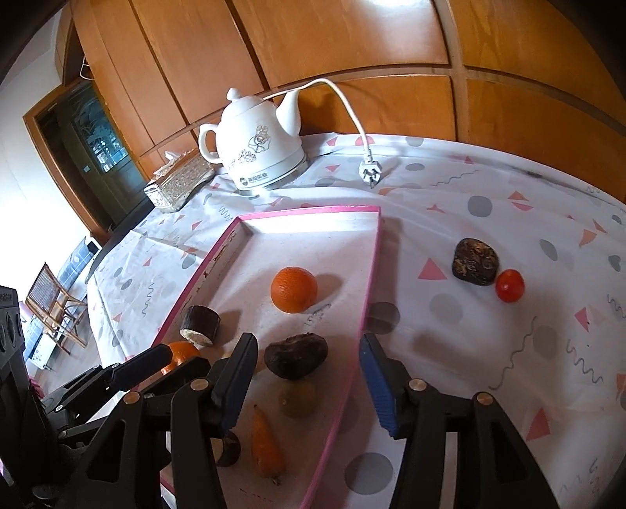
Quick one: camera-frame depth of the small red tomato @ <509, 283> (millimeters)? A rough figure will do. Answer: ~144 millimetres
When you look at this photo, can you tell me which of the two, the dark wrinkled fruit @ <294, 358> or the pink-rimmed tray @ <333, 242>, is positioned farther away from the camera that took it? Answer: The pink-rimmed tray
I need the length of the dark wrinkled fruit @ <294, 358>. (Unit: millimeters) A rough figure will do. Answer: ~43 millimetres
